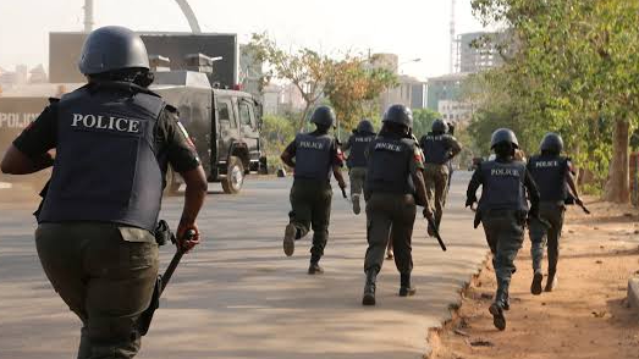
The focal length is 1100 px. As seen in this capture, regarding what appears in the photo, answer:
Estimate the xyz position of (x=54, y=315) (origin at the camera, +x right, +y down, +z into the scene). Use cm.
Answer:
(-201, 103, 838)

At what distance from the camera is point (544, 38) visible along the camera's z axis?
22184mm

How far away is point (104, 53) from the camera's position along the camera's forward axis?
4.30m

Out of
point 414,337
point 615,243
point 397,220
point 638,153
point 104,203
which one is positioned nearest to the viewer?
point 104,203

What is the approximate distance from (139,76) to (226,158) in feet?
75.9

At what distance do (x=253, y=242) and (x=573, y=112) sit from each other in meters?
12.1

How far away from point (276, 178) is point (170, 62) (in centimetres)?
1549

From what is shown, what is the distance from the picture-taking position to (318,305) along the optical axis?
29.8 ft

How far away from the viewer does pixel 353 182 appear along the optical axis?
16.9 meters

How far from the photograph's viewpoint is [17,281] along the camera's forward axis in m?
10.5

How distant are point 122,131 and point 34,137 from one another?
370 mm

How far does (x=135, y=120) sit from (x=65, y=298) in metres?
0.75

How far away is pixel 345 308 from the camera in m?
8.96

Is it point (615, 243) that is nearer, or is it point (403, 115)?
point (403, 115)

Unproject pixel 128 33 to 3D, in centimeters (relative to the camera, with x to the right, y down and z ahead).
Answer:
(-76, -58, 441)

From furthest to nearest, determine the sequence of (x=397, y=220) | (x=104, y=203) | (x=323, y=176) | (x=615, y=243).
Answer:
(x=615, y=243) > (x=323, y=176) > (x=397, y=220) > (x=104, y=203)

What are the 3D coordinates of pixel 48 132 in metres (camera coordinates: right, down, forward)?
(-1.04, -0.18, 4.23)

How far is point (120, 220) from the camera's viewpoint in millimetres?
4120

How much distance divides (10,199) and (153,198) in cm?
2223

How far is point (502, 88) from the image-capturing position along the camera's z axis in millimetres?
43659

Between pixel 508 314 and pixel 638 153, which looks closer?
pixel 508 314

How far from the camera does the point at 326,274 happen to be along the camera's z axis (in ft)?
37.4
